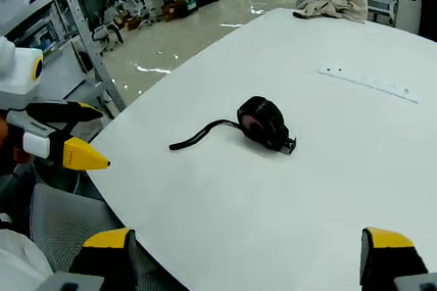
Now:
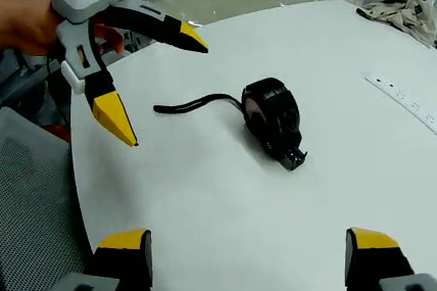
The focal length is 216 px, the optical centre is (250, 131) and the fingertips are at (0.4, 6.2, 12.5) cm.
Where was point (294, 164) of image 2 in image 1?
[290, 148]
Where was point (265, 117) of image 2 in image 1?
[261, 124]
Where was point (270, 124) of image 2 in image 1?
[265, 127]
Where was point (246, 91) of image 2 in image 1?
[240, 111]
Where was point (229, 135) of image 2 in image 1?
[236, 146]
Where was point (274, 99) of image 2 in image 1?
[262, 110]
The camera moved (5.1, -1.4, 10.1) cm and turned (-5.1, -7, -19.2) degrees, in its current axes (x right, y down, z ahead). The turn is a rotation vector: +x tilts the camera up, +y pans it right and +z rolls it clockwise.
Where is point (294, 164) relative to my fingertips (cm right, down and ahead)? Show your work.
In image 1: (290, 148)
Lens distortion: small
Without the rotation = (290, 148) rotated by (5.1, 7, 19.2) degrees = (312, 146)
Shift in x = 312 - 294 = 18 px
Pixels from centre = 312 - 250 = 62 px
Depth = (focal length × move right - pixels from centre × move ahead) / shift = (216 × 5.1 - 62 × 10.1) / 18 = (1101.6 - 626.2) / 18 = 475.4 / 18 = 26.4 cm
Right of the camera ≈ 5.5 cm
Down from the camera ≈ 4.1 cm
From the fingertips = (right, down, depth) - fingertips = (5.5, 4.1, 26.4) - (0.4, 6.2, 12.5) = (5.1, -2.1, 13.9) cm
Between the fingers? no
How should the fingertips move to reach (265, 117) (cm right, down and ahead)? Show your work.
In image 1: (261, 124)
Lens distortion: small
Without the rotation = (261, 124) rotated by (5.1, 7, 19.2) degrees = (292, 113)
Shift in x = 292 - 265 = 27 px
Pixels from centre = 292 - 250 = 42 px
Depth = (focal length × move right - pixels from centre × move ahead) / shift = (216 × 5.1 - 42 × 10.1) / 27 = (1101.6 - 424.2) / 27 = 677.4 / 27 = 25.1 cm
Right of the camera ≈ 1.9 cm
Down from the camera ≈ -1.6 cm
From the fingertips = (right, down, depth) - fingertips = (1.9, -1.6, 25.1) - (0.4, 6.2, 12.5) = (1.5, -7.8, 12.6) cm
Between the fingers? no
